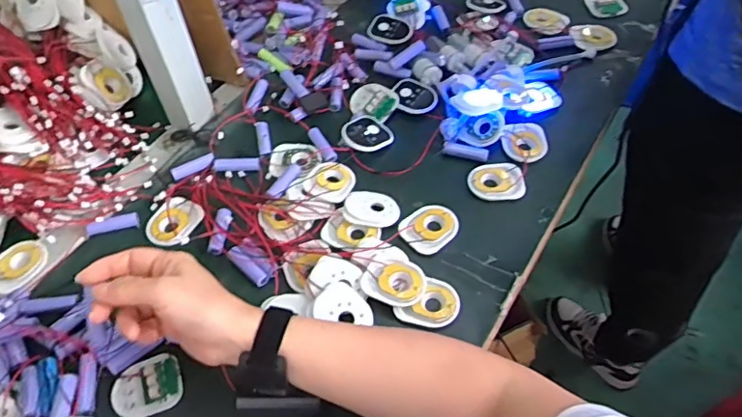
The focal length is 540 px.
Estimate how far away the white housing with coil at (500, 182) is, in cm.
59.0
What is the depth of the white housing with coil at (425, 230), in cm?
55.9
